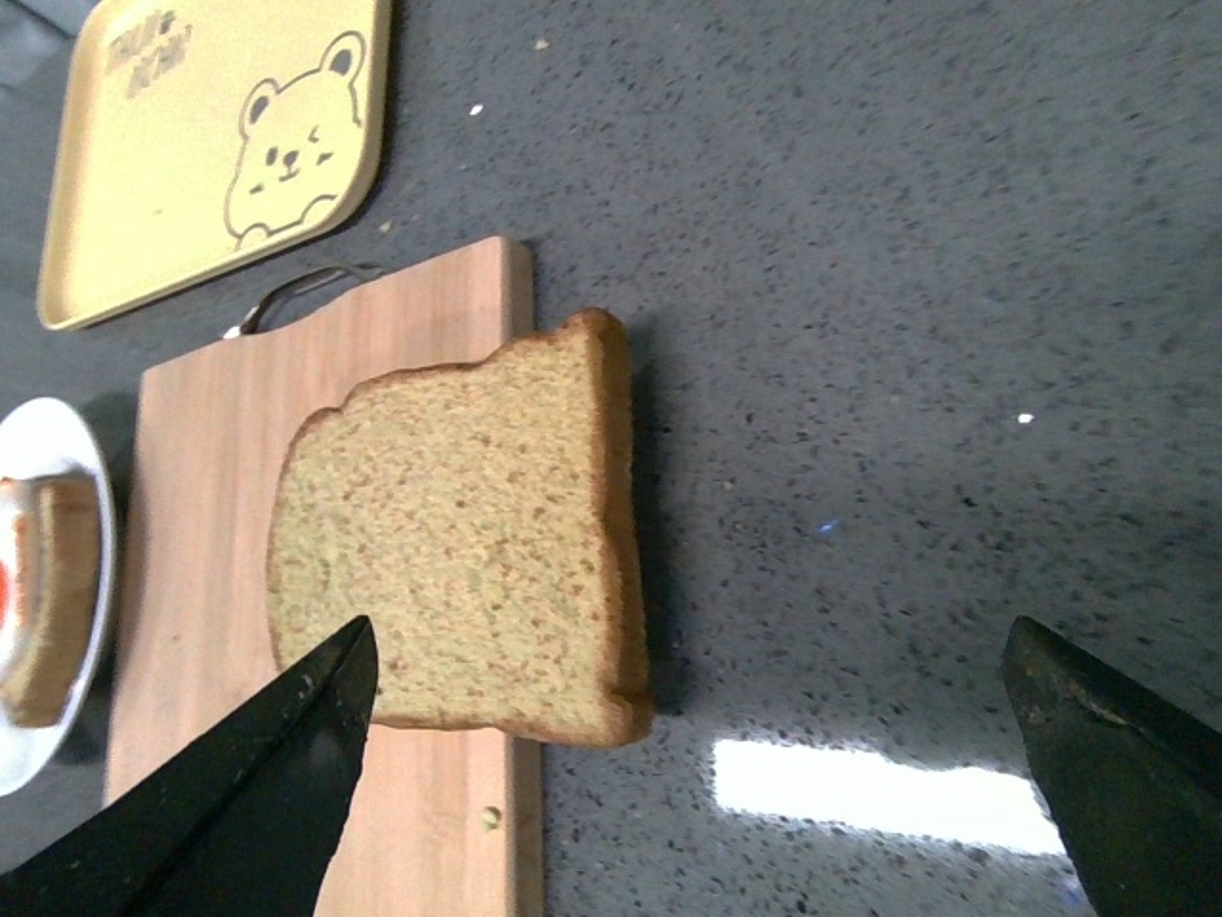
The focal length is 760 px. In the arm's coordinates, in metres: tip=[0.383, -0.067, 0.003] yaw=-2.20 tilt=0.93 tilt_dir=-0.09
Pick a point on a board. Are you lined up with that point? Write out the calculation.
Board: at (443, 831)
Where the gripper would land if lowered vertically: (881, 647)
Gap right in the image ≈ -0.130 m
Gap up in the image ≈ -0.058 m
Image right, in the arm's axes = (cos(yaw), sin(yaw)) = (cos(-2.20), sin(-2.20)) = (-0.589, -0.808)
Image up, in the arm's axes = (-sin(yaw), cos(yaw)) = (0.808, -0.589)
Move = gap right × image right + gap up × image up = -0.130 × (-0.589, -0.808) + (-0.058) × (0.808, -0.589) = (0.030, 0.139) m
Goal = tip + move = (0.383, -0.067) + (0.030, 0.139) = (0.413, 0.072) m
Distance to move = √(0.030² + 0.139²) = 0.142 m
Lined up (within 0.02 m)? 0.142 ≥ 0.02, so no
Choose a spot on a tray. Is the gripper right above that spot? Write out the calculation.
Tray: at (222, 125)
Where the gripper would land if lowered vertically: (881, 647)
Gap right in the image ≈ -0.324 m
Gap up in the image ≈ 0.268 m
Image right, in the arm's axes = (cos(yaw), sin(yaw)) = (cos(-2.20), sin(-2.20)) = (-0.589, -0.808)
Image up, in the arm's axes = (-sin(yaw), cos(yaw)) = (0.808, -0.589)
Move = gap right × image right + gap up × image up = -0.324 × (-0.589, -0.808) + 0.268 × (0.808, -0.589) = (0.407, 0.104) m
Goal = tip + move = (0.383, -0.067) + (0.407, 0.104) = (0.790, 0.037) m
Distance to move = √(0.407² + 0.104²) = 0.420 m
Lined up (within 0.02 m)? 0.420 ≥ 0.02, so no
